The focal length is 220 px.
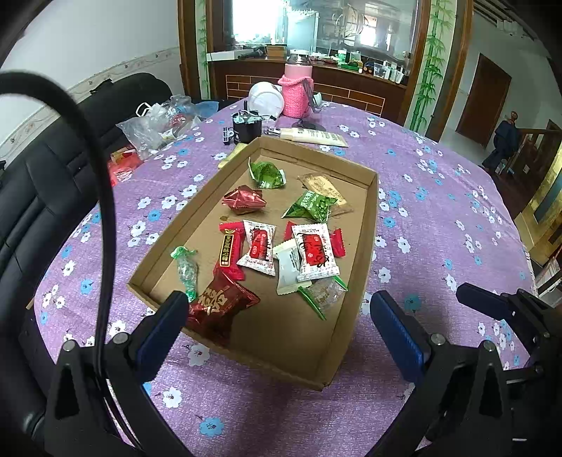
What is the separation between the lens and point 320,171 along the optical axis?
1.100 feet

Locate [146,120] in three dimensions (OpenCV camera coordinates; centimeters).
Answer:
(-65.8, -55.5, 82.8)

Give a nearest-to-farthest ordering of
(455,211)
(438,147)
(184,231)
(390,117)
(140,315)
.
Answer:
(140,315), (184,231), (455,211), (438,147), (390,117)

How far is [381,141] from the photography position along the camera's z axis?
449 millimetres

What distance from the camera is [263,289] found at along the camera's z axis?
21.1 cm

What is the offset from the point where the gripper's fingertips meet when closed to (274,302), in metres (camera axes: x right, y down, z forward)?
(-0.003, 0.034, 0.073)

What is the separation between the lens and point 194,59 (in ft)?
3.61

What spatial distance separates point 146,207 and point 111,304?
0.15m

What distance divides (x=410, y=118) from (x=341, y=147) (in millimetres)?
1047

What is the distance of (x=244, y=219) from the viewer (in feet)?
0.87

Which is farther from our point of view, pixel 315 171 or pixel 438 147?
pixel 438 147

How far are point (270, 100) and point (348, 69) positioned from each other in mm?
797

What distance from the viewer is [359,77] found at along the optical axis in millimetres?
850

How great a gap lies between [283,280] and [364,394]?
14.1 cm

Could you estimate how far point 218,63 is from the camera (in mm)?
1014

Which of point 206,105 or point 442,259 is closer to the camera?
point 442,259

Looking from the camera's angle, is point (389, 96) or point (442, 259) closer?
point (442, 259)

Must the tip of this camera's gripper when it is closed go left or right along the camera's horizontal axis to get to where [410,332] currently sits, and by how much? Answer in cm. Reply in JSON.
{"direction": "right", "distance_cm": 5.4}

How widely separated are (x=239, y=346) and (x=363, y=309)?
13.0 cm

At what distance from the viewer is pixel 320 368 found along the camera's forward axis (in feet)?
0.53

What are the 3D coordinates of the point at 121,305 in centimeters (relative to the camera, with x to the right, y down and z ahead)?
(-17.9, 8.4, 18.7)

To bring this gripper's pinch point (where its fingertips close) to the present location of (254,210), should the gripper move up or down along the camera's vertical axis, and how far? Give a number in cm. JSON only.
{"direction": "up", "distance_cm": 6.0}

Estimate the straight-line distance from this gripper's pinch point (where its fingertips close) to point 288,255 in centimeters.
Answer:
8.1

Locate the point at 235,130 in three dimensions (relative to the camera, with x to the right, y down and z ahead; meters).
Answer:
(-0.082, -0.192, 0.372)

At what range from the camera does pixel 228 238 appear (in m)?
0.23

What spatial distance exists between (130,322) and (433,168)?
63.6cm

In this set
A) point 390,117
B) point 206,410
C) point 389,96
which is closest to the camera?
point 206,410
